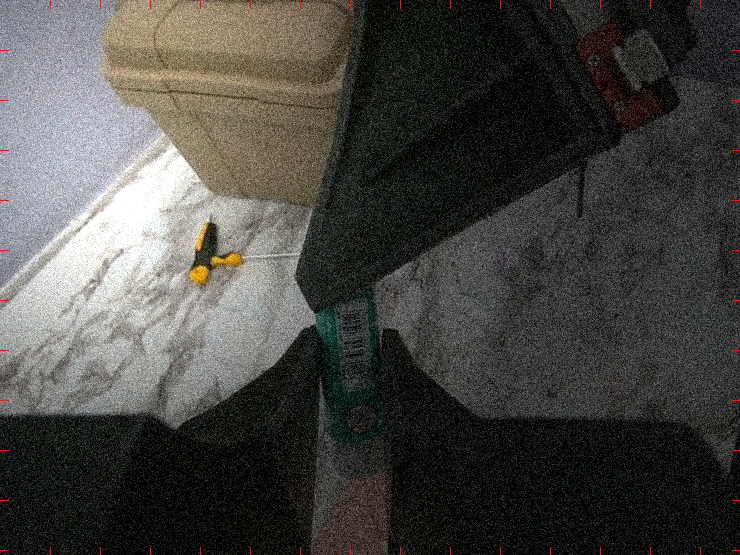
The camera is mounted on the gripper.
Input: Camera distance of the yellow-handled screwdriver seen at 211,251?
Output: 50.5 cm
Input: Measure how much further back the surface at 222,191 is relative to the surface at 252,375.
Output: 10.1 cm
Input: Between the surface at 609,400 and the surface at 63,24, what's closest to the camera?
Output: The surface at 609,400
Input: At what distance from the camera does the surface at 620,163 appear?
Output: 50.7 cm
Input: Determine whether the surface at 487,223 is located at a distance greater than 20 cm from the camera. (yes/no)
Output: Yes
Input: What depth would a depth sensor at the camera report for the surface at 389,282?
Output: 46.9 cm
